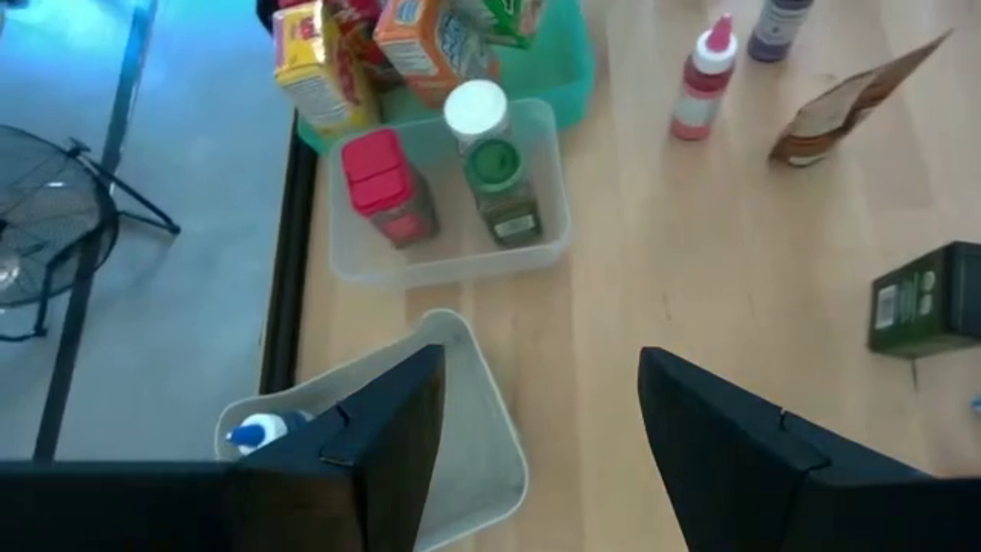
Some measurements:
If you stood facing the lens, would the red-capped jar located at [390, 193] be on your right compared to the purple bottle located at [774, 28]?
Yes.

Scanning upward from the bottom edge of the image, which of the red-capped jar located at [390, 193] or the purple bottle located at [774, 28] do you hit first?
The red-capped jar.

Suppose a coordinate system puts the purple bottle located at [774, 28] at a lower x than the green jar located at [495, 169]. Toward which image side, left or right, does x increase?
Left.

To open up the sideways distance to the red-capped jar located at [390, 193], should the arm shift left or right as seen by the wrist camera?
Right.

